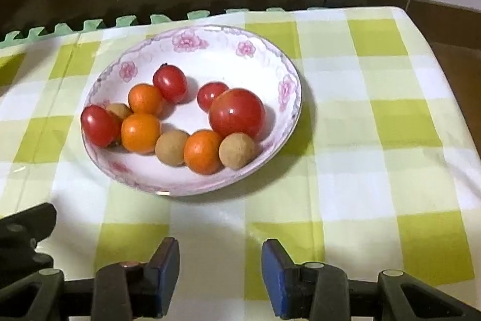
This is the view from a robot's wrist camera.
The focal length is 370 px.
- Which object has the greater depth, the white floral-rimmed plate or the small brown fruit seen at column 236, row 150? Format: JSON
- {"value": "white floral-rimmed plate"}
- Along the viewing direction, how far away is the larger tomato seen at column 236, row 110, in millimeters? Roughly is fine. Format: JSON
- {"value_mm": 266}
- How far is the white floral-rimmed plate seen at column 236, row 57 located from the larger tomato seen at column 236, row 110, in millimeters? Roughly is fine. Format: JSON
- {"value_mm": 94}
